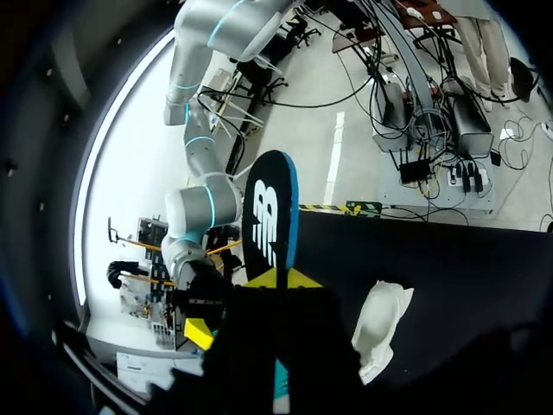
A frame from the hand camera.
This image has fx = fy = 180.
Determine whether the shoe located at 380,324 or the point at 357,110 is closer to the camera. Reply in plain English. Of the point at 357,110 and the shoe located at 380,324, the one nearer the lens is the shoe located at 380,324.
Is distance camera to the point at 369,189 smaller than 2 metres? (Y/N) Y
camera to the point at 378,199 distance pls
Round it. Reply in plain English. The distance from the camera to the point at 378,199 comes out to 1.1 metres.
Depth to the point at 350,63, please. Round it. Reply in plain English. In camera coordinates, the point at 350,63 has a depth of 1.6 metres.
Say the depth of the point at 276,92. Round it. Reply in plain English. The range from the camera to the point at 276,92 is 2.9 metres.
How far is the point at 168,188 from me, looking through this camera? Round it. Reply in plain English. The point at 168,188 has a depth from the camera of 2.5 metres.
